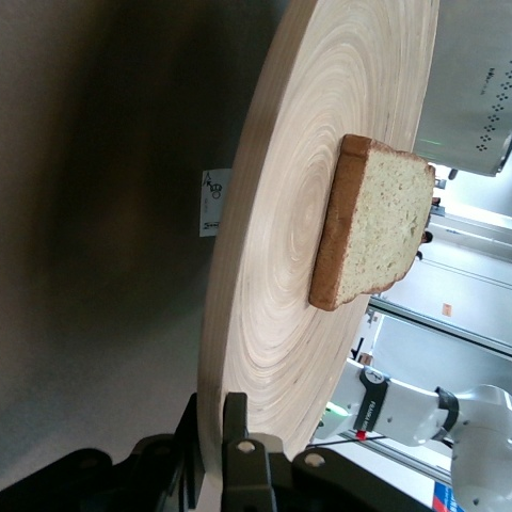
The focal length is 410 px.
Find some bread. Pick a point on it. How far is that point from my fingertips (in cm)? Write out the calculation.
Where the fingertips would meet: at (217, 416), depth ≈ 16.4 cm
Bread: at (381, 192), depth ≈ 24.4 cm
Ahead = object depth - fingertip depth = 24.4 - 16.4 = 8.0 cm
Right of the fingertips ≈ 9.2 cm
Down from the fingertips ≈ -10.3 cm
Total distance = sqrt(ahead^2 + right^2 + down^2) = sqrt(8.0^2 + 9.2^2 + (-10.3)^2) = 16.0 cm
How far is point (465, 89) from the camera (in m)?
0.510
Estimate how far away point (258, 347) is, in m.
0.201
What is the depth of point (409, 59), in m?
0.257
